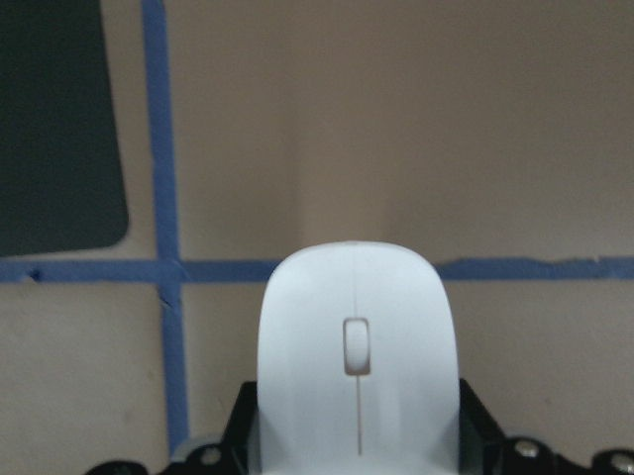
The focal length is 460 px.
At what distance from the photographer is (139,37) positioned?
0.190 metres

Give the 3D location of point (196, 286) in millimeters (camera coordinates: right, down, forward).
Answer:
(-53, 21, 202)

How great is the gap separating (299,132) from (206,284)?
0.254 feet

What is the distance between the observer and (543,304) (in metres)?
0.205

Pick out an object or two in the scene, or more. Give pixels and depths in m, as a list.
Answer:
- mouse [357, 346]: 0.127 m

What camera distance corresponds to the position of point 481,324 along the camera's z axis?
20.6 centimetres

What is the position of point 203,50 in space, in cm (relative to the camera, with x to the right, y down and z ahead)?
(-4.8, -7.8, 19.1)

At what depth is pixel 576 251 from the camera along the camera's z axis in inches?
7.99

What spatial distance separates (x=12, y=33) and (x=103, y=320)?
12.6cm

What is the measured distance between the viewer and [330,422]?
0.417ft

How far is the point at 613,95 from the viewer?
196 mm

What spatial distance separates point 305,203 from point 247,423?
0.098 metres

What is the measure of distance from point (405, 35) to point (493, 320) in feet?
0.424

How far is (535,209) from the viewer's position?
20.1 centimetres

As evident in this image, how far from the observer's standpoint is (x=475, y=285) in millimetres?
204
